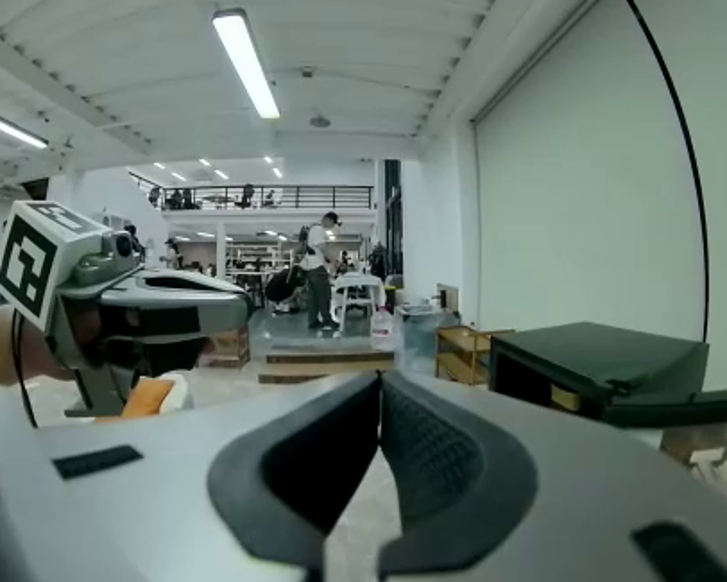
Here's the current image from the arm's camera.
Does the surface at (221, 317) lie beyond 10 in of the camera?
no
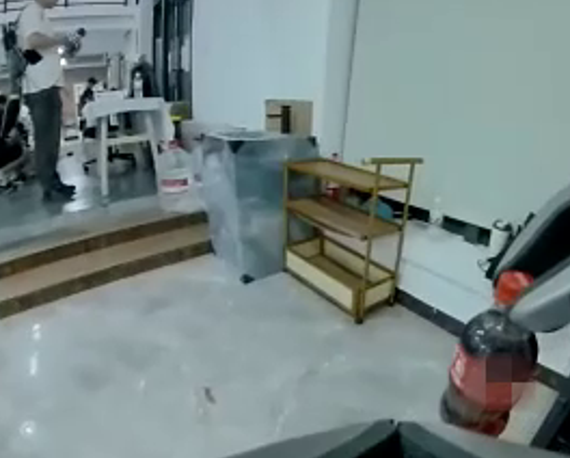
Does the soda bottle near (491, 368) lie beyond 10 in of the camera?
no
